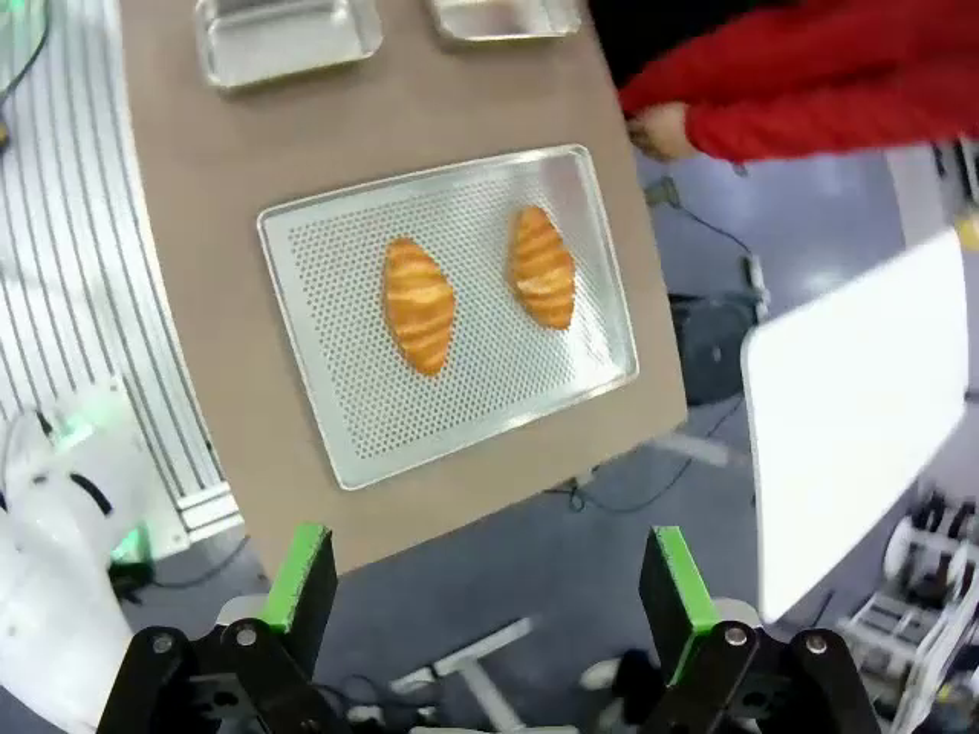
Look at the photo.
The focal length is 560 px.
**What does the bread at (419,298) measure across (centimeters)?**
7.2 cm

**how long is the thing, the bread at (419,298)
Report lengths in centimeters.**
12.9 cm

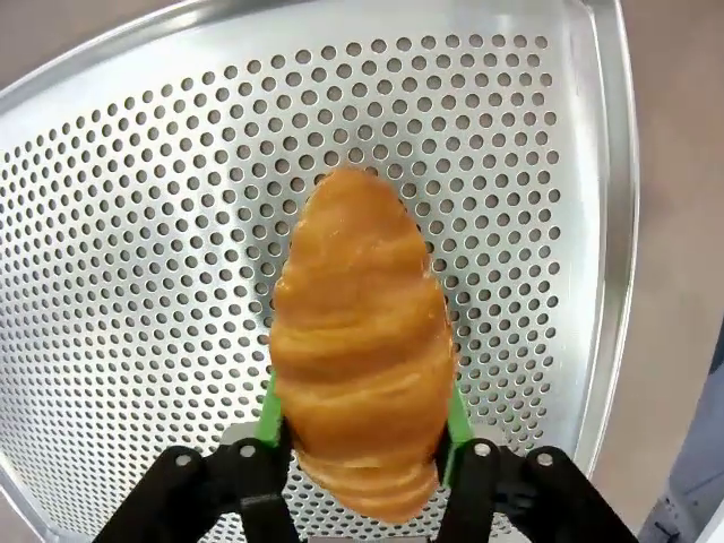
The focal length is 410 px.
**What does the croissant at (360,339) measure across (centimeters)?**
5.3 cm

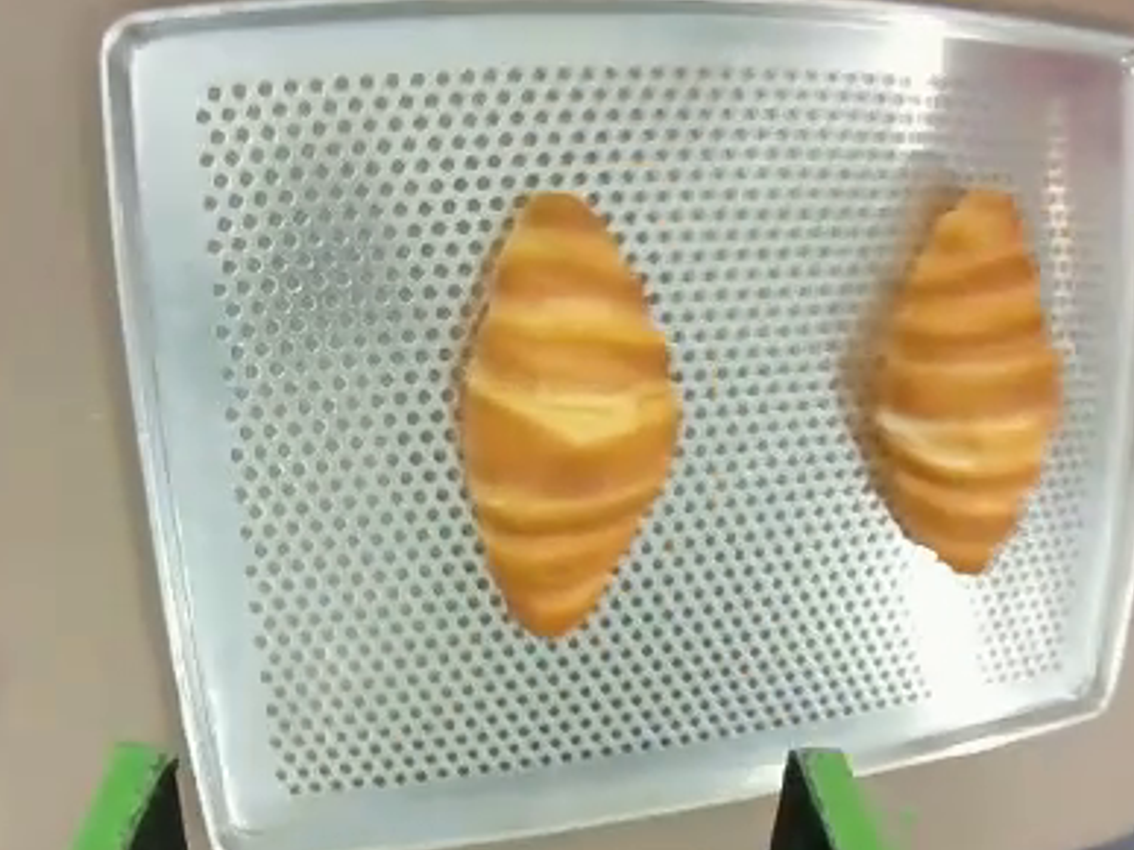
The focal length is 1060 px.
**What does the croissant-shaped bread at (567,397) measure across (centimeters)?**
7.0 cm

